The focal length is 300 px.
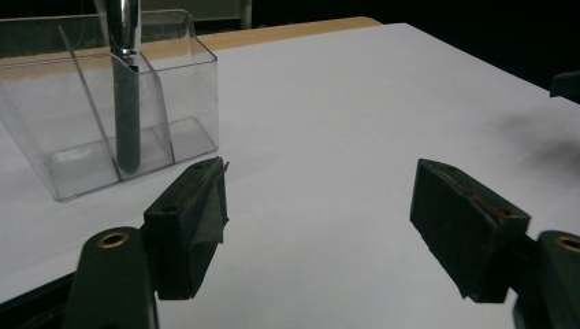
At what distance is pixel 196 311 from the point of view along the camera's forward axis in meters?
0.168

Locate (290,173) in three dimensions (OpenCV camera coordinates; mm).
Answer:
(2, 8, 261)

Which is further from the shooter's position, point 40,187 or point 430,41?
point 430,41

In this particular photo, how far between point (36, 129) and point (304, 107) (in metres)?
0.241

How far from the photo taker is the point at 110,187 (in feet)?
0.727

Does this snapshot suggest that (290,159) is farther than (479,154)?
No

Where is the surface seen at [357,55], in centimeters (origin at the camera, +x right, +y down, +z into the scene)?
(11.0, -17.3, 47.3)

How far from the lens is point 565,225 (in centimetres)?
26.5

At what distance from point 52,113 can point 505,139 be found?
17.35 inches

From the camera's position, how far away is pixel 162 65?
245mm

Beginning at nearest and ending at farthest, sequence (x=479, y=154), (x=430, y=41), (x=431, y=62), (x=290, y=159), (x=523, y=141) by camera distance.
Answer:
1. (x=290, y=159)
2. (x=479, y=154)
3. (x=523, y=141)
4. (x=431, y=62)
5. (x=430, y=41)

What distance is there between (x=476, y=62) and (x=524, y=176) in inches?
12.21

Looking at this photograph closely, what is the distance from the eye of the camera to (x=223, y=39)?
485mm

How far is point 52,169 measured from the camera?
18.9cm

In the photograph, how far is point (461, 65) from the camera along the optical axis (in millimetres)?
513

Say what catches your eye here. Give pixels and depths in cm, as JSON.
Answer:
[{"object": "shiny metal collar", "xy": [125, 36], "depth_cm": 19.9}]

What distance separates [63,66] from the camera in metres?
0.157

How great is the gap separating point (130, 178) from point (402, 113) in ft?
1.004
